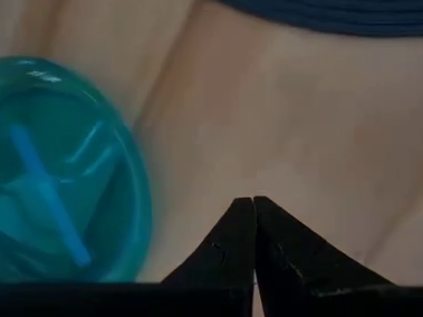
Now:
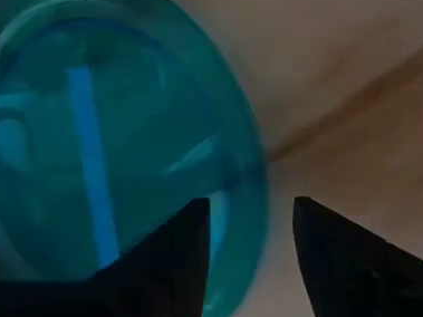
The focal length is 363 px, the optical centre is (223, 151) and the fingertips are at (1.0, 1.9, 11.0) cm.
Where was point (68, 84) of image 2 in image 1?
[13, 142]
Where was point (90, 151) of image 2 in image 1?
[41, 177]
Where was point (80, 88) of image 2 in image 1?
[21, 140]
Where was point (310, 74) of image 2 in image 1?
[133, 71]
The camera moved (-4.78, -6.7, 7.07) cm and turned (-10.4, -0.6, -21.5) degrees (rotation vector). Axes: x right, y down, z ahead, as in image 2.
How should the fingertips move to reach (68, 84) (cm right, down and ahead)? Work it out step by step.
Match in image 1: (13, 142)
Lens distortion: small
Corrected for the turn = (13, 142) rotated by (10.4, 0.6, 21.5) degrees = (40, -3)
Disparity in y = -3 - 84 = -87 px
Pixels from centre = -3 - 151 = -154 px
Depth = (focal length * move down - pixels from centre * move ahead) / disparity = (363 * (-6.7) - (-154) * 7.07) / (-87) = (-2432.1 - (-1088.78)) / (-87) = -1343.32 / (-87) = 15.4 cm
Right of the camera = (x - centre x) * depth / focal length = (68 - 223) * 15.4 / 363 = -6.6 cm
Down from the camera = (y - centre y) * depth / focal length = (84 - 151) * 15.4 / 363 = -2.8 cm
From the fingertips = (right, down, depth) - fingertips = (-6.6, -2.8, 15.4) - (1.0, 1.9, 11.0) = (-7.6, -4.7, 4.4) cm
Would the fingertips close on that exact spot? no
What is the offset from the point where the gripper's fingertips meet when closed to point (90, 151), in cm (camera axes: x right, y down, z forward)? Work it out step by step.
Match in image 1: (41, 177)
Lens distortion: small
Corrected for the turn = (41, 177) rotated by (10.4, 0.6, 21.5) degrees = (58, 43)
Disparity in y = 43 - 151 = -108 px
Pixels from centre = 43 - 151 = -108 px
Depth = (focal length * move down - pixels from centre * move ahead) / disparity = (363 * (-6.7) - (-108) * 7.07) / (-108) = (-2432.1 - (-763.56)) / (-108) = -1668.54 / (-108) = 15.4 cm
Right of the camera = (x - centre x) * depth / focal length = (90 - 223) * 15.4 / 363 = -5.6 cm
Down from the camera = (y - centre y) * depth / focal length = (151 - 151) * 15.4 / 363 = 0.0 cm
From the fingertips = (right, down, depth) - fingertips = (-5.6, 0.0, 15.4) - (1.0, 1.9, 11.0) = (-6.6, -1.9, 4.4) cm
Would the fingertips close on that exact spot? no
